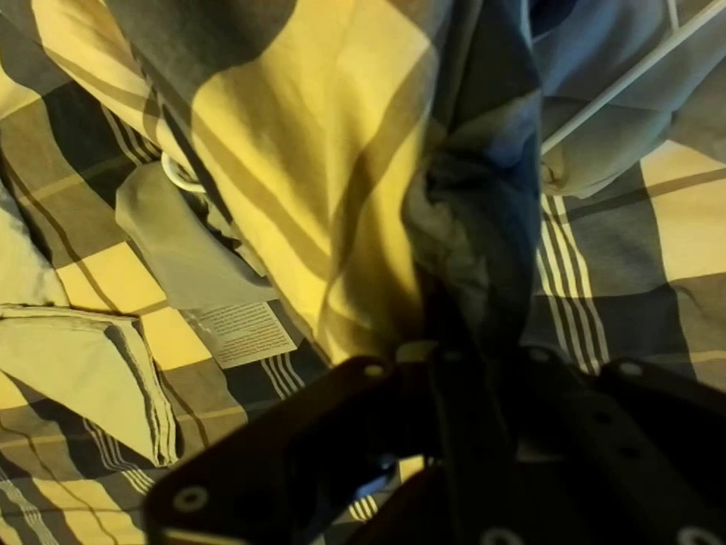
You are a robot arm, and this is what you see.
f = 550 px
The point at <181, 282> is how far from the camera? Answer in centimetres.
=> About 51.2 centimetres
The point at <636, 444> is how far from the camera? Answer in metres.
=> About 0.091 metres
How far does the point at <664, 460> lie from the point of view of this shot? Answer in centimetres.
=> About 8.7 centimetres
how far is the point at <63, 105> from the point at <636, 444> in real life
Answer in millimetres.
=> About 551 millimetres
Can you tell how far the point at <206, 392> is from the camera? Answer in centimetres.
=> About 64.5 centimetres
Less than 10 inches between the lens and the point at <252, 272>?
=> No
